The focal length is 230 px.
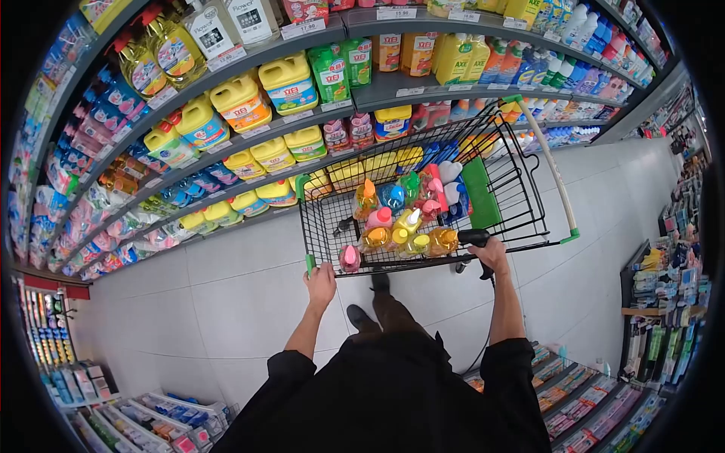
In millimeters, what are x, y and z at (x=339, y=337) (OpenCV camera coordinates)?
(-155, 718, 1318)

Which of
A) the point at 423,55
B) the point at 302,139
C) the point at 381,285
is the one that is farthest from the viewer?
the point at 381,285

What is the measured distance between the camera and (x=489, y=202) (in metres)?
0.766

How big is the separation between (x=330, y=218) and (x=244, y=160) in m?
0.459

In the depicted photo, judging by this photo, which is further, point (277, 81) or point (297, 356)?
point (277, 81)

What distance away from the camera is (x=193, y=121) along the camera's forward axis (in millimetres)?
553

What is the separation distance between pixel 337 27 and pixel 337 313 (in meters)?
1.429

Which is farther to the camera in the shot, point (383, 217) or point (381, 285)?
point (381, 285)

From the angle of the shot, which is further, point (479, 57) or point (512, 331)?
point (479, 57)

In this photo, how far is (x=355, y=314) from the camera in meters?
1.345

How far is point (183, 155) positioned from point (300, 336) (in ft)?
2.428

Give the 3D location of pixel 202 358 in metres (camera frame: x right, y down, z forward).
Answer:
(-1.334, 1.122, 1.316)

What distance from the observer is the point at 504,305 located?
1.344ft

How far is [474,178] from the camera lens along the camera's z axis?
32.43 inches

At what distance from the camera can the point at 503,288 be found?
45.1 cm

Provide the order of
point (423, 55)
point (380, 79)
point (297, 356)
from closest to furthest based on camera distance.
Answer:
point (297, 356) < point (423, 55) < point (380, 79)

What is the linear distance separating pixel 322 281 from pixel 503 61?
1000mm

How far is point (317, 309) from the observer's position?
1.808 ft

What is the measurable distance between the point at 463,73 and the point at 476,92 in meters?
0.128

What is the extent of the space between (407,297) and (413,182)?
93.8cm

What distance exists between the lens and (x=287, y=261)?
59.51 inches

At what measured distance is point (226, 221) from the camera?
1.294 m

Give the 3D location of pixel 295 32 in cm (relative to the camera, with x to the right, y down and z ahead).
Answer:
(-15.5, -43.3, 37.9)
